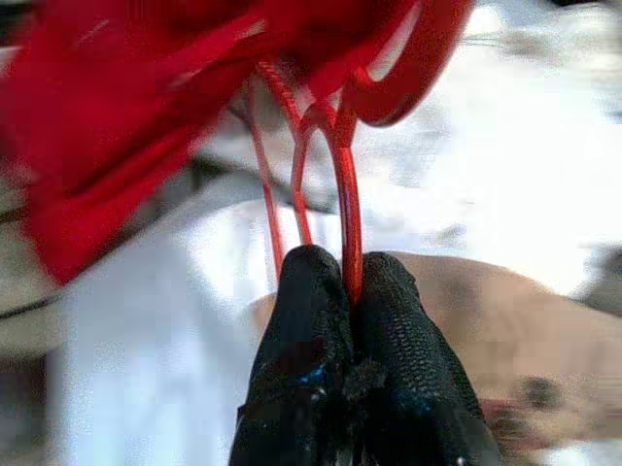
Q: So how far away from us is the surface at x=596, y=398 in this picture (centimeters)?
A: 12.1 cm
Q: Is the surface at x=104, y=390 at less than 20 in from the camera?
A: yes
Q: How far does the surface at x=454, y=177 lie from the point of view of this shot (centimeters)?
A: 21.3 cm
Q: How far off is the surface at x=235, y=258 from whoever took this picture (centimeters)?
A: 19.7 cm
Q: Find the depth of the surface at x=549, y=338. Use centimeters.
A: 13.5 cm
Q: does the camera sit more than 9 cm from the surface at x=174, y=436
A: yes
